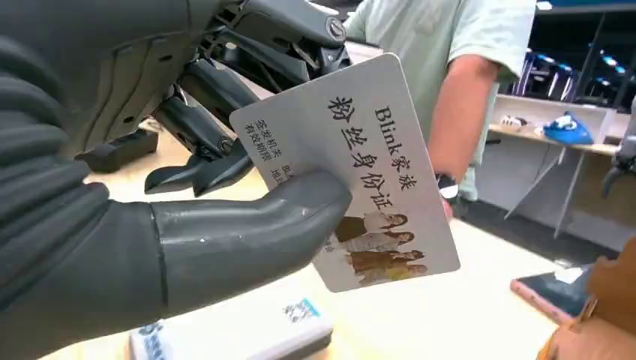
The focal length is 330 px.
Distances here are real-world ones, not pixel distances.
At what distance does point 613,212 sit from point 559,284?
8.696 feet

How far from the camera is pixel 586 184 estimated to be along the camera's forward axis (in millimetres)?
2366

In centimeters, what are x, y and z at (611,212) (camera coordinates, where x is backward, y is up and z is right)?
(-229.8, -21.9, 209.9)

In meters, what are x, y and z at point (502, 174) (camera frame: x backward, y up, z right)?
(-2.816, 0.065, 1.608)

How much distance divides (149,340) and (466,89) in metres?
0.602

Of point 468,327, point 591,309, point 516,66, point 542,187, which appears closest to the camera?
point 591,309

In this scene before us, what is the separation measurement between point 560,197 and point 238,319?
2.946m

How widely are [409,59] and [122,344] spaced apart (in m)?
0.745

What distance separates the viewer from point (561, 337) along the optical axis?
0.190 m

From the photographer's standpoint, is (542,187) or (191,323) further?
(542,187)

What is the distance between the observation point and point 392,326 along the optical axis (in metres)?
0.273

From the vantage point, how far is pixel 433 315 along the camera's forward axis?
11.67 inches

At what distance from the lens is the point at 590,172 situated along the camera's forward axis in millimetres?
2335

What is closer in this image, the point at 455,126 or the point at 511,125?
the point at 455,126

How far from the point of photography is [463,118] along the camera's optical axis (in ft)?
1.889

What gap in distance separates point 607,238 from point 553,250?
42.7cm

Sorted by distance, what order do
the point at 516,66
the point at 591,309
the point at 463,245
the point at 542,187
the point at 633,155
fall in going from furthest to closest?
the point at 542,187 → the point at 633,155 → the point at 516,66 → the point at 463,245 → the point at 591,309

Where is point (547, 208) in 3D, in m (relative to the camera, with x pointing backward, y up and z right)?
(-2.563, -0.209, 1.825)

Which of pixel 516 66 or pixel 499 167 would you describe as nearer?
pixel 516 66

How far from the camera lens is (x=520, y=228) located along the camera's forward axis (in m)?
2.626

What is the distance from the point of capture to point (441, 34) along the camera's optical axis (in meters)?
0.701

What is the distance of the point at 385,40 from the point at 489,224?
2.294 m

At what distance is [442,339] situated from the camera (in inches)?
10.51
